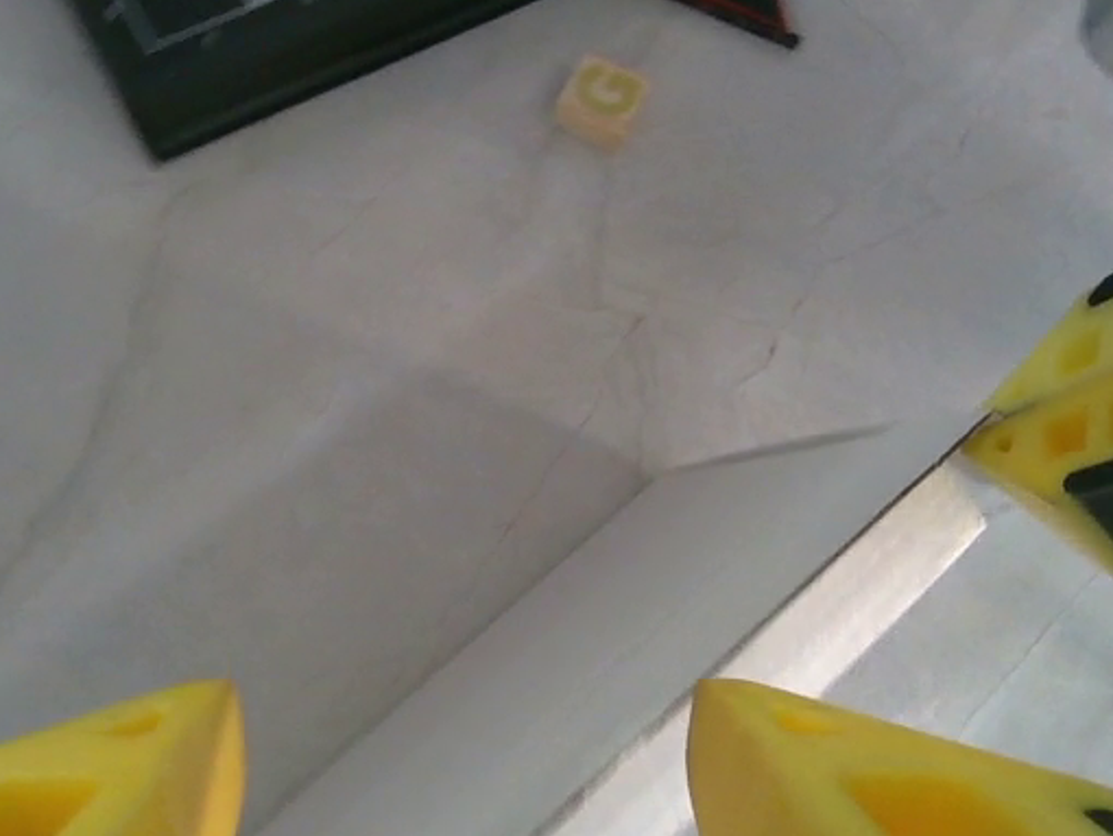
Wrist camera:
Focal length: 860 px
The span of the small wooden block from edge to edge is 1.2 inches.
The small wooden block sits 13.6 inches from the camera.
